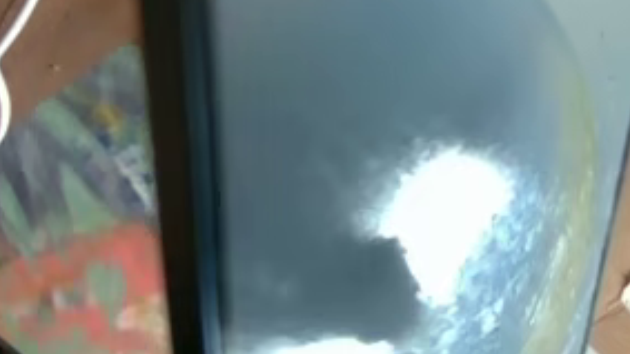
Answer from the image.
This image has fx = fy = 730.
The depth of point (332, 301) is 7 cm.
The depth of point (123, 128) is 103 cm.
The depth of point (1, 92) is 58 cm.
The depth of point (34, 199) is 114 cm.
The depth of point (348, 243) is 7 cm.
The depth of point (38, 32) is 57 cm.
